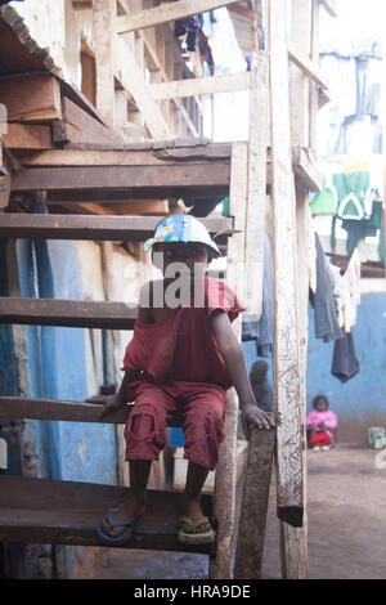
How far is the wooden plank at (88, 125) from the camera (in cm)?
328.8
